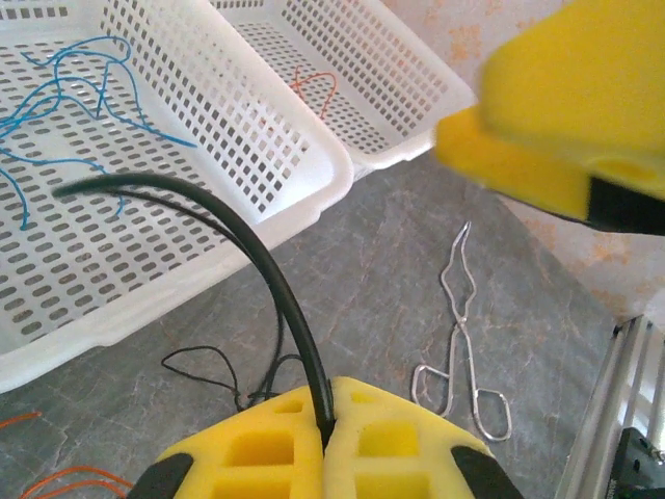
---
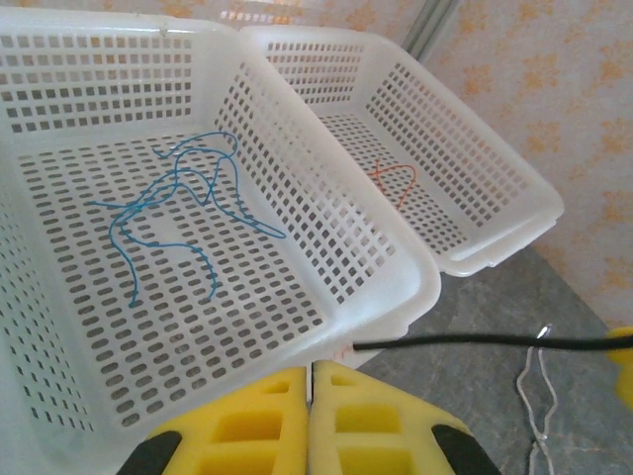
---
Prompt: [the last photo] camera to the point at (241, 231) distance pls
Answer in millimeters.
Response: 369

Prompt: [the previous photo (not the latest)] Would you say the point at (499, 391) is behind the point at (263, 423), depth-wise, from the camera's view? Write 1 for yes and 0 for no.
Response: 1

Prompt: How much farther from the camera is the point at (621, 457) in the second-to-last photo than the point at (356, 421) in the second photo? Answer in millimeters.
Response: 331

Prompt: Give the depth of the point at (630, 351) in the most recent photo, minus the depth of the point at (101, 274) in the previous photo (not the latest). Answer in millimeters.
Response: -71

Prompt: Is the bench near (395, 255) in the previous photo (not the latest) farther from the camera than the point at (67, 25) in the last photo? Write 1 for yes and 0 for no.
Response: 1

